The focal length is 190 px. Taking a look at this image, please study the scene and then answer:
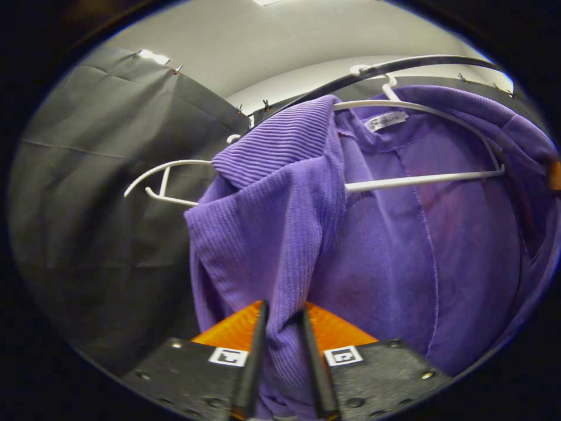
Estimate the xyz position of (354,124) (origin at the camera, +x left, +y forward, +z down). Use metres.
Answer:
(-0.066, 0.144, -0.089)

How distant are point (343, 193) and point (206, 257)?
0.11 m

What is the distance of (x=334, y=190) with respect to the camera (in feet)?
0.38

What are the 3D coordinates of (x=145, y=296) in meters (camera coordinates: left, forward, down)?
(0.442, 0.429, 0.313)

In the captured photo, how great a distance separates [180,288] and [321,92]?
0.74 metres

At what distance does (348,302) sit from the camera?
12.6 centimetres

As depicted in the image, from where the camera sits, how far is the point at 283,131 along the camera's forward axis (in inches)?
5.02

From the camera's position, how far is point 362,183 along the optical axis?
12.8 cm

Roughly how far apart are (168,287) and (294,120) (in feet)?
2.20

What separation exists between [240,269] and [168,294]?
0.59 m

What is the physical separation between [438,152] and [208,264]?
23.8 cm

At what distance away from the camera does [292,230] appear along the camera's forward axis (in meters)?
0.11

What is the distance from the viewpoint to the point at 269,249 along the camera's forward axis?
0.407 ft

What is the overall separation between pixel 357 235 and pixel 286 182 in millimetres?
71

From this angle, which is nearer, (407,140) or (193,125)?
(407,140)

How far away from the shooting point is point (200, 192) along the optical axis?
70.4cm

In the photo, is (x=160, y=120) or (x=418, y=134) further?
(x=160, y=120)

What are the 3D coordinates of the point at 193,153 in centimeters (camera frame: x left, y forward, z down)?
(36.8, 69.8, -27.4)

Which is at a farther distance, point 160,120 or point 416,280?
point 160,120

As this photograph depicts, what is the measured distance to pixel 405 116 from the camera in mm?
134

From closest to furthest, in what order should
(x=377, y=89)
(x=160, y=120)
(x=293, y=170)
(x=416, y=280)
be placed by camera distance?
(x=293, y=170) < (x=416, y=280) < (x=160, y=120) < (x=377, y=89)

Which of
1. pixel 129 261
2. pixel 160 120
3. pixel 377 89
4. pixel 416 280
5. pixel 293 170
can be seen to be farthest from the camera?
pixel 377 89

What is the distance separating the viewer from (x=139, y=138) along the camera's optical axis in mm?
461
